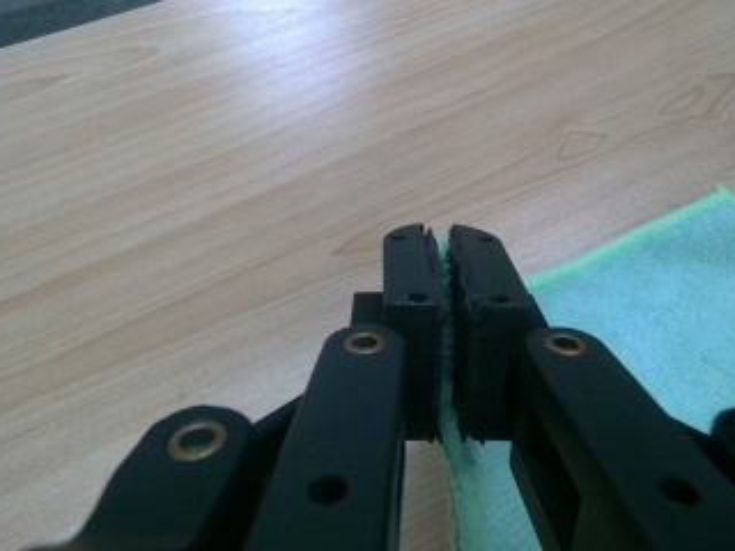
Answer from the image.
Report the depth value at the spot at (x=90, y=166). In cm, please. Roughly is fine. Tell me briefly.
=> 25 cm.
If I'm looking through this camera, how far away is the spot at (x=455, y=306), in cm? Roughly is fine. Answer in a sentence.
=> It's roughly 10 cm from the lens.
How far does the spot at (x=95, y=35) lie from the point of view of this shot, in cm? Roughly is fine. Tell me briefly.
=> 30 cm or so.
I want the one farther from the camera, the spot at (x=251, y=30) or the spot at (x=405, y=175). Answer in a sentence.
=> The spot at (x=251, y=30) lies farther out.
